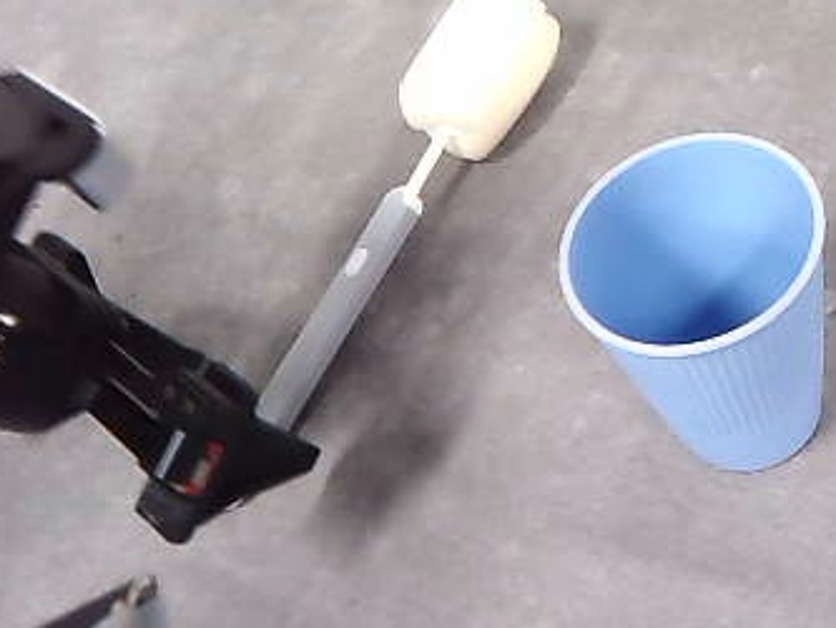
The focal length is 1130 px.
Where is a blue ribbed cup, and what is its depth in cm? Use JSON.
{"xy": [689, 254], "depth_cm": 40.2}
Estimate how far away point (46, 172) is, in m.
0.330
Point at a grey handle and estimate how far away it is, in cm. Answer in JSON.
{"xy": [300, 375], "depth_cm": 49.6}
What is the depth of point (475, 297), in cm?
49.8
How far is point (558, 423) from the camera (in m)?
0.453
